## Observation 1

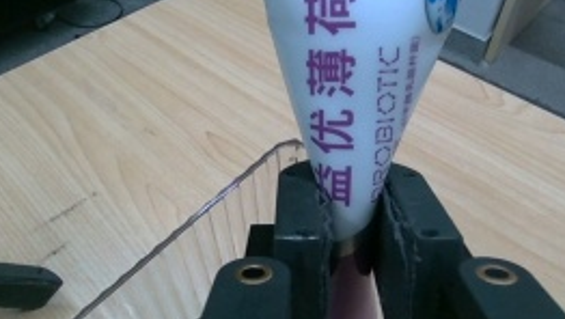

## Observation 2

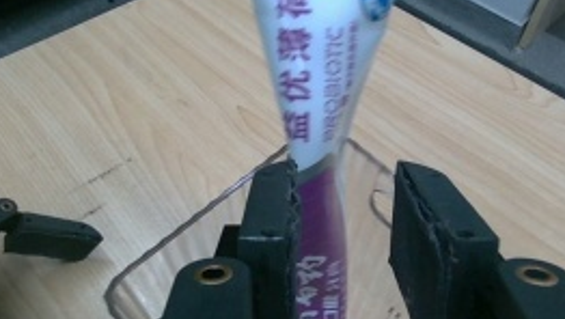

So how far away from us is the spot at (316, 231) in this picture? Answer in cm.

12.9 centimeters

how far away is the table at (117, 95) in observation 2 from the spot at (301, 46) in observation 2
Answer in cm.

25.8 centimeters

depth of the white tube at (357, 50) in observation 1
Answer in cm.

6.9 centimeters

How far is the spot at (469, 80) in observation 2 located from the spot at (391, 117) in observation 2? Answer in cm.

7.5 centimeters

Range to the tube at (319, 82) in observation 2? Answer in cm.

11.6 centimeters

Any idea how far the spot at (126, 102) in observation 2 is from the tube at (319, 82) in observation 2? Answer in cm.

25.0 centimeters

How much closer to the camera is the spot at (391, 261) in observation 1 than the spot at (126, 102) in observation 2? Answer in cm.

25.3 centimeters

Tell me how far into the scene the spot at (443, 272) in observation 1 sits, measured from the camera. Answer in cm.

7.3 centimeters

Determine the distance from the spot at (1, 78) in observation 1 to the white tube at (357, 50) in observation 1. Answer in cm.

36.9 centimeters

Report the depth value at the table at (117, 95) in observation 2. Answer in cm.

33.9 centimeters

